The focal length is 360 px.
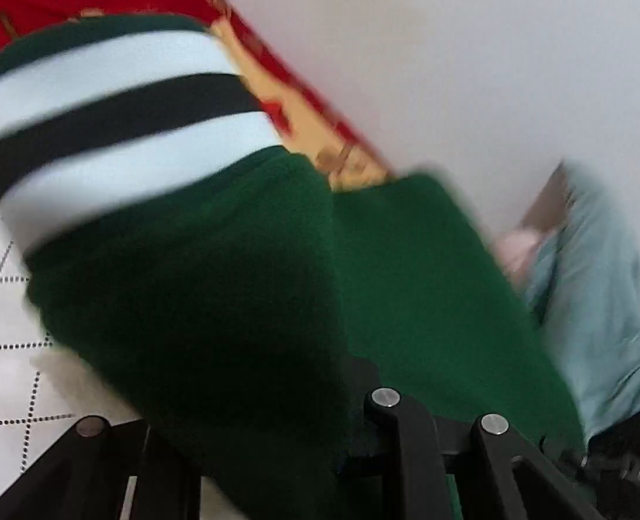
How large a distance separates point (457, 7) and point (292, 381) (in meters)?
0.669

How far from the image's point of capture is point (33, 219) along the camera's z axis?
2.39 inches

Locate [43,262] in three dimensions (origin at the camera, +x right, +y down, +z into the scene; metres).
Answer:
(-0.061, 0.002, 0.063)

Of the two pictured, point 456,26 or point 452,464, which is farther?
point 456,26

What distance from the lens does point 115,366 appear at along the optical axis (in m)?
0.066

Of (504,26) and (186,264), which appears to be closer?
(186,264)

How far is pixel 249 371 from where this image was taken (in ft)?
0.227

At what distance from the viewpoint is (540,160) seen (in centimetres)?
60.4

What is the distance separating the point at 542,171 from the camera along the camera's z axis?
0.618m

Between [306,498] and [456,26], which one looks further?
[456,26]

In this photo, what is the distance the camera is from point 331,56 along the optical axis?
62.8 cm

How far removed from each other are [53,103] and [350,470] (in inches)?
4.20

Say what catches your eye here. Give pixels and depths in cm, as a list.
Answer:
- dark green fleece garment [228, 307]: 6.9 cm

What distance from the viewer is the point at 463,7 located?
48.1 cm

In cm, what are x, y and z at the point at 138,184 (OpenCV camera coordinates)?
(-3.9, -1.6, 7.0)

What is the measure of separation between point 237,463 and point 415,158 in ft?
2.368

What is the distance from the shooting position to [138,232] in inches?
2.62

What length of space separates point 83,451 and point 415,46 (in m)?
0.702
